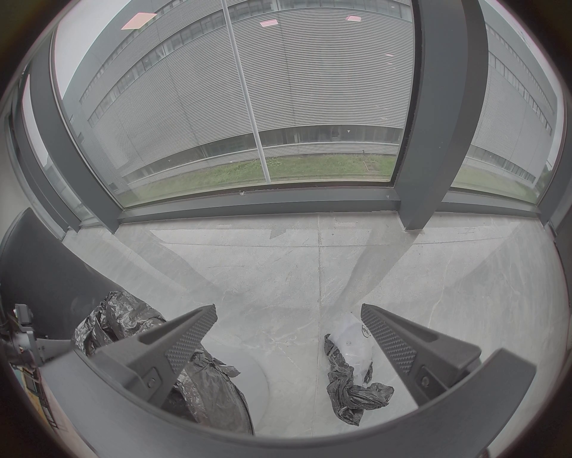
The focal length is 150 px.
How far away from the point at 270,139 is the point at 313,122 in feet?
0.399

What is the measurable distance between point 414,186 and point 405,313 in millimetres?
295

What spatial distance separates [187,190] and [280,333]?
593mm

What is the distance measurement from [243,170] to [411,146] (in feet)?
1.574

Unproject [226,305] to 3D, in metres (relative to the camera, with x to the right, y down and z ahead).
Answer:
(-0.136, 0.176, 0.333)

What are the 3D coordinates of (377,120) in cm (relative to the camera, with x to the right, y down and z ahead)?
(23.0, -27.2, 29.7)

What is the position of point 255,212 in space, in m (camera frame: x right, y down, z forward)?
(-0.091, -0.057, 0.479)

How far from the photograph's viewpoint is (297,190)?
1.518 feet

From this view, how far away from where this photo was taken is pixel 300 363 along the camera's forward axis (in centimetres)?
24.6

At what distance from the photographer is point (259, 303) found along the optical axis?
329 mm

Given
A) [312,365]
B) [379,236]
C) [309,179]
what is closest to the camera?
[312,365]

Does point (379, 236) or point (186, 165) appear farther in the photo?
point (186, 165)

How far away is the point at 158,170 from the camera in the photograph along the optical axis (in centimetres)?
48.3

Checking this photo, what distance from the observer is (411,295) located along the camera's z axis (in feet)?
0.900

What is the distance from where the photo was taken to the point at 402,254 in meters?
0.332

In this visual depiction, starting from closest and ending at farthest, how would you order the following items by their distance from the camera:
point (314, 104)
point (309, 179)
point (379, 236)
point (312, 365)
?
point (312, 365) < point (314, 104) < point (379, 236) < point (309, 179)

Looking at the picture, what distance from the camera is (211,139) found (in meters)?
0.393

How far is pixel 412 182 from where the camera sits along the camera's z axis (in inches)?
12.21

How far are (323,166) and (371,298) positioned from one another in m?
0.365

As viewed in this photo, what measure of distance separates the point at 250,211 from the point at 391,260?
0.421 meters

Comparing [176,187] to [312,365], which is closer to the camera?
[312,365]

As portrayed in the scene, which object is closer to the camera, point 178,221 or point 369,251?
point 369,251

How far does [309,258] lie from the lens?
0.373 meters
